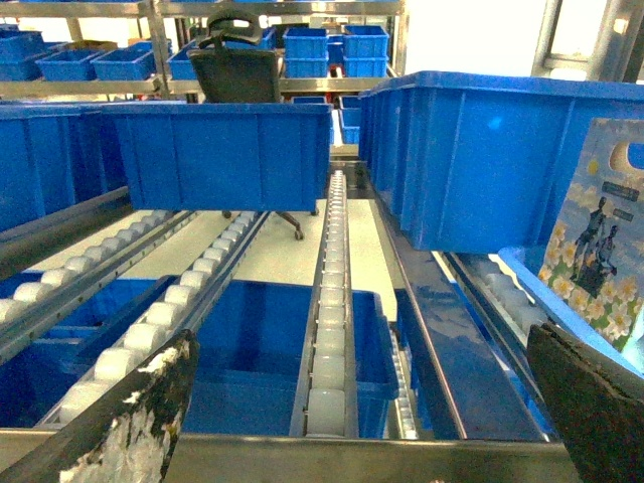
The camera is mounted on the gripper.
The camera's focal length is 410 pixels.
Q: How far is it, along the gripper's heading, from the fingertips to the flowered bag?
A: 17.2 cm
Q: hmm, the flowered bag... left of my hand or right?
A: right
